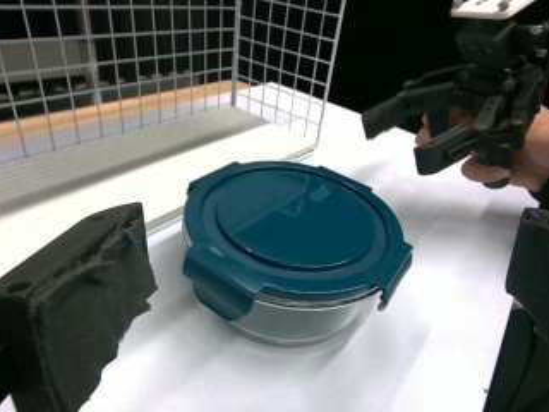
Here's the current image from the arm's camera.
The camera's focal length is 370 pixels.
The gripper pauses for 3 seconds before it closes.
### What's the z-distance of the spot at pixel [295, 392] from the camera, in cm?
Looks like 22.0 centimeters.

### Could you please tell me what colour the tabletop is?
The tabletop is white.

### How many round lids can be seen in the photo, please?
There is one round lid.

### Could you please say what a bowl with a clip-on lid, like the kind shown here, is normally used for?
Storing food

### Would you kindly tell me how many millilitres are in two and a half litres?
There are 2,500 millilitres in two and a half litres.

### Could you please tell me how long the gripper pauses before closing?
3 seconds

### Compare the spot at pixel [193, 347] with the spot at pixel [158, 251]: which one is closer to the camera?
The spot at pixel [193, 347].

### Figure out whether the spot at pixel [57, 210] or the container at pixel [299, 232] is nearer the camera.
The container at pixel [299, 232].

